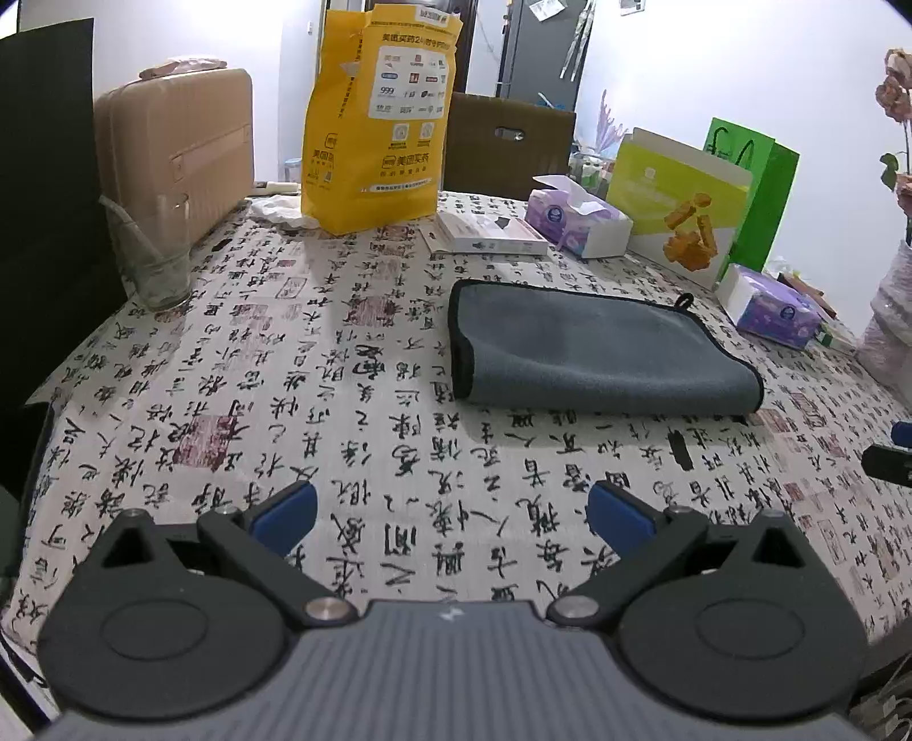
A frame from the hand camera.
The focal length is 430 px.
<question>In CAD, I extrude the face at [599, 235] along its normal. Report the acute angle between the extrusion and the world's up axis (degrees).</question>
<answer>86</answer>
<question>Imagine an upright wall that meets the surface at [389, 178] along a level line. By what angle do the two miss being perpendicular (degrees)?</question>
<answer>80</answer>
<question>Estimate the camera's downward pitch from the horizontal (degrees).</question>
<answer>40</answer>
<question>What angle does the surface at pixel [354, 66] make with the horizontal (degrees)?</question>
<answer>86</answer>
